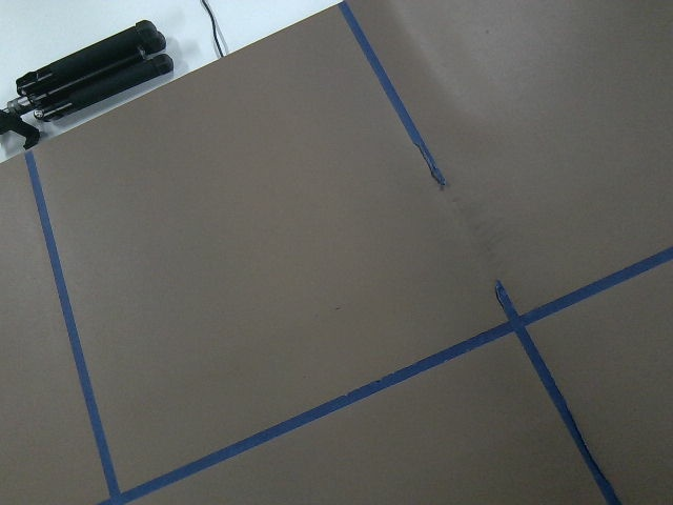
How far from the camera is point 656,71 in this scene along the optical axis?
481mm

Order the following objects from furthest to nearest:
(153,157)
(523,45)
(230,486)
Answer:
(153,157), (523,45), (230,486)

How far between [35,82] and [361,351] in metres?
0.564

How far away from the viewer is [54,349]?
50.2 cm

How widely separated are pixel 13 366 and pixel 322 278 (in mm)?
335

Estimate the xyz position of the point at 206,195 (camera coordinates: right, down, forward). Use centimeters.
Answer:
(-13.9, -6.4, 52.2)

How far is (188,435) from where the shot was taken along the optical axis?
46.0 centimetres

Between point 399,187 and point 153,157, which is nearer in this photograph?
point 399,187

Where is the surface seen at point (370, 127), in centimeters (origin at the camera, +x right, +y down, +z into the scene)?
(3.5, -13.4, 51.3)

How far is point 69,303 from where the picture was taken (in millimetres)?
514

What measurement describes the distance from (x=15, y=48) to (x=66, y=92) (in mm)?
177

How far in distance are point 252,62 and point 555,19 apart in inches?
12.96

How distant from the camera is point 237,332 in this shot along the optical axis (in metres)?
0.478

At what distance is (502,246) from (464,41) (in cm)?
22.9

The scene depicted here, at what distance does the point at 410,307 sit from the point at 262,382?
0.157m

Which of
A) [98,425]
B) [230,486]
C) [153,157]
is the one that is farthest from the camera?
[153,157]

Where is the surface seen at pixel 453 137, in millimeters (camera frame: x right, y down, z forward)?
(118, -120, 496)

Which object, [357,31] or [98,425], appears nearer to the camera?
[98,425]

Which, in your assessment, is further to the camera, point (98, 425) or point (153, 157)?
point (153, 157)

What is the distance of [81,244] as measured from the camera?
1.737ft

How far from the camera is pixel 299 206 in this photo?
503 millimetres

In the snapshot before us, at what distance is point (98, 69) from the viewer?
0.660 metres

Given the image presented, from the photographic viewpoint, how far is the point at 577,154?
472 mm
